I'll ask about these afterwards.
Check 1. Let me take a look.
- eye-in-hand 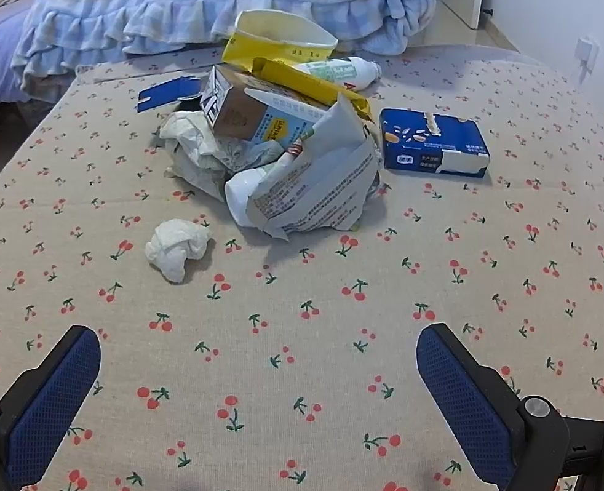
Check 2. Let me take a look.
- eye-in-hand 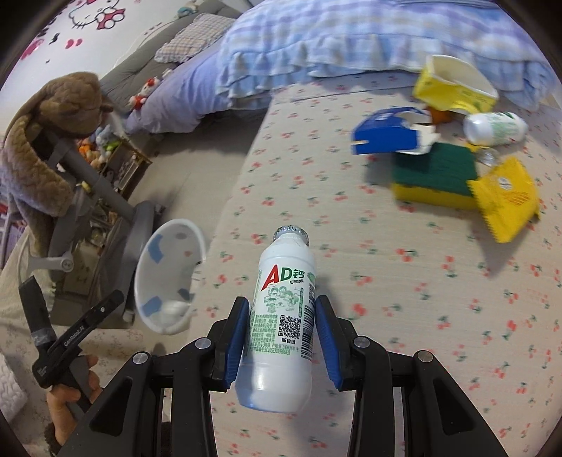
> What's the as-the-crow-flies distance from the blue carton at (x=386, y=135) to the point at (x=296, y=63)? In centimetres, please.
Straight line: 24.2 cm.
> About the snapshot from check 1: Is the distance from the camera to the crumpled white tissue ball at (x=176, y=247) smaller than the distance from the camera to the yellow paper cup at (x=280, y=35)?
yes
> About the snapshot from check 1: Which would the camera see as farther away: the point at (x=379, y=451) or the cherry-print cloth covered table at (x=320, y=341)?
The cherry-print cloth covered table at (x=320, y=341) is farther.
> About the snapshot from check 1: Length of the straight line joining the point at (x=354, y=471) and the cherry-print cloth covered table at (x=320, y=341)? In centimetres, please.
The distance is about 7.4 cm.
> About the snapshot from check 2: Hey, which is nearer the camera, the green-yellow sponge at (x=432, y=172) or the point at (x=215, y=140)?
Looks like the green-yellow sponge at (x=432, y=172).
